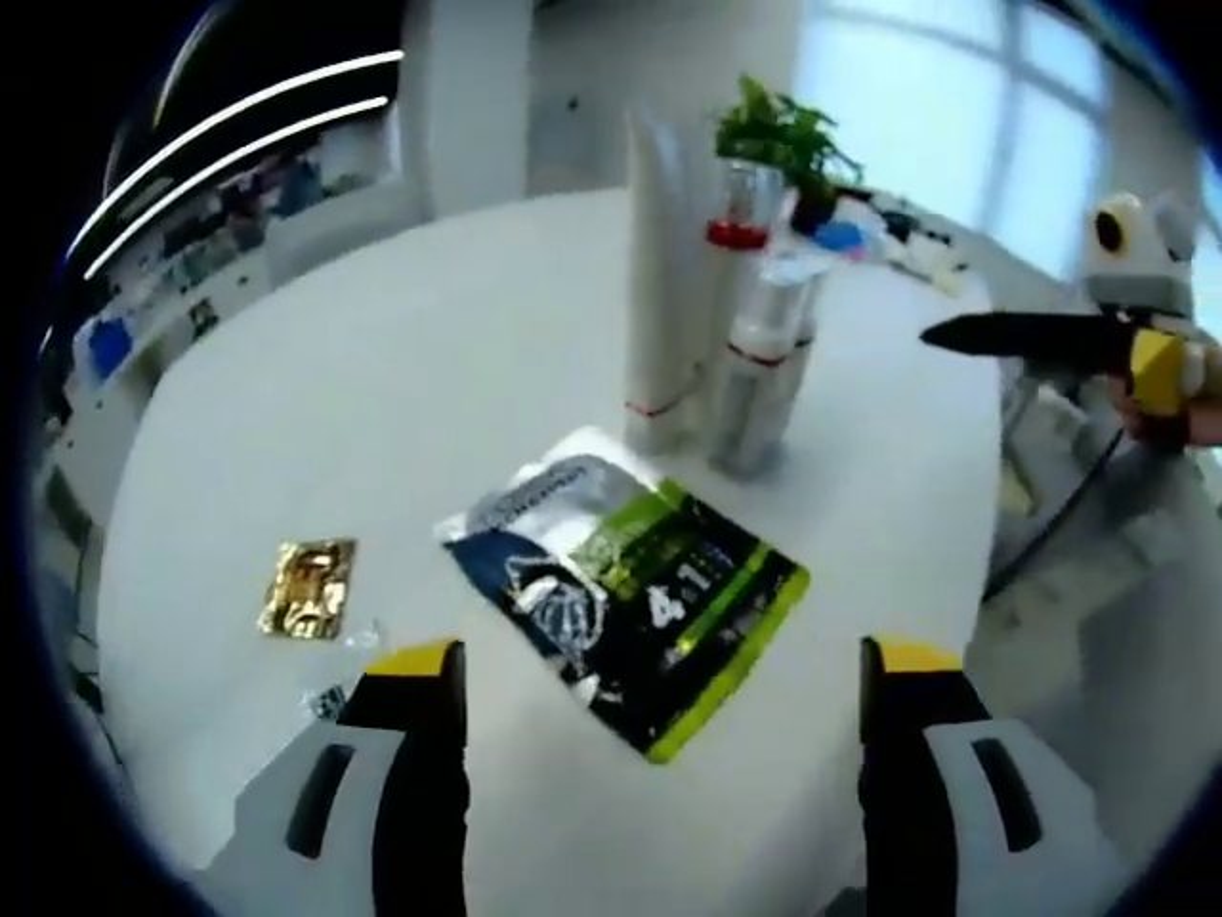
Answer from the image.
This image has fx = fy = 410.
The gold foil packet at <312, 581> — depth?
16.2 centimeters

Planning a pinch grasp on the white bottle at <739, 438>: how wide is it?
2.9 centimeters

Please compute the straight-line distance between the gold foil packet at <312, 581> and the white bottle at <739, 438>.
25.6 centimeters

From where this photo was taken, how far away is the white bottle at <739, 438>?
21.3 centimeters

